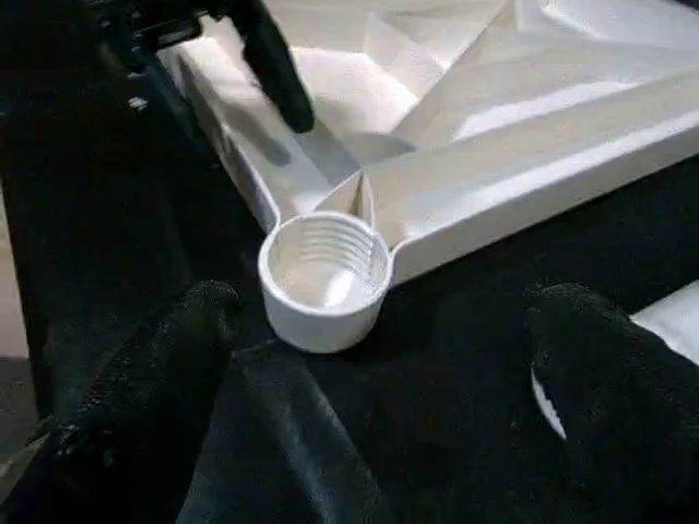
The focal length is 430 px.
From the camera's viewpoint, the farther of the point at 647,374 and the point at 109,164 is the point at 109,164.
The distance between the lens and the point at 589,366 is 71 mm.
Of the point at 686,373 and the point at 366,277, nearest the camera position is the point at 686,373.
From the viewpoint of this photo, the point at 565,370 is 76 mm away.
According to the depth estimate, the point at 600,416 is 67 mm from the camera.
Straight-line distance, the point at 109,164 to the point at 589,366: 290 mm.
